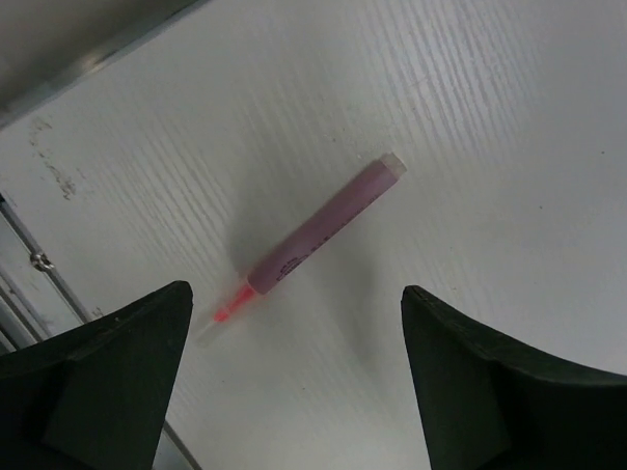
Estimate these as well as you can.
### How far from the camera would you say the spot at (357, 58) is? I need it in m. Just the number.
0.156

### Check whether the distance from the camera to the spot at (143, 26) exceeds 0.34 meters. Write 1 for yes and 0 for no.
0

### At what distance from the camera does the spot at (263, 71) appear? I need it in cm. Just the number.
15.7

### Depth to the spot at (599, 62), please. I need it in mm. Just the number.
155

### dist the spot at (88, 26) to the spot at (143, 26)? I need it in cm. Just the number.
2.1

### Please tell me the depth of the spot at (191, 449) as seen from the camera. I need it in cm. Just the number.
20.5

